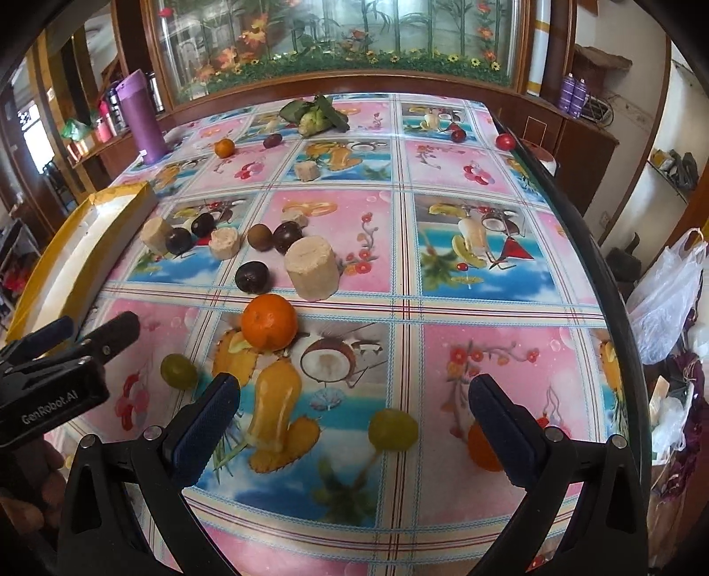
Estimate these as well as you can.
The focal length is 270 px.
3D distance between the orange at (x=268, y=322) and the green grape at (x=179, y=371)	6.9 cm
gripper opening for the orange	3.5 cm
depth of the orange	14.9 cm
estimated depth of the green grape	14.0 cm
